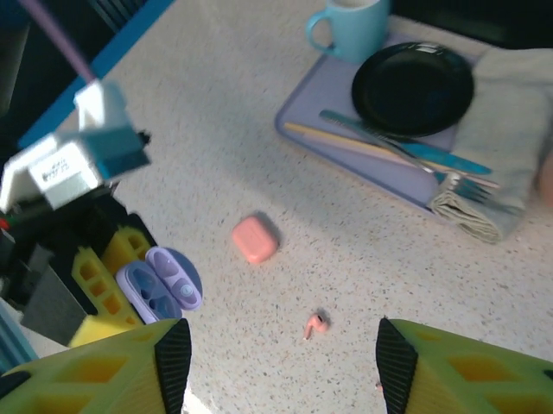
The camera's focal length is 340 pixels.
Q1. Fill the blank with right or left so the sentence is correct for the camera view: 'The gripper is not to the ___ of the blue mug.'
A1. Right

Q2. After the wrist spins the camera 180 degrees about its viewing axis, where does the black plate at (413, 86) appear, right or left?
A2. Left

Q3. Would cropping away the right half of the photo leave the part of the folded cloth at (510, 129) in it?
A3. No

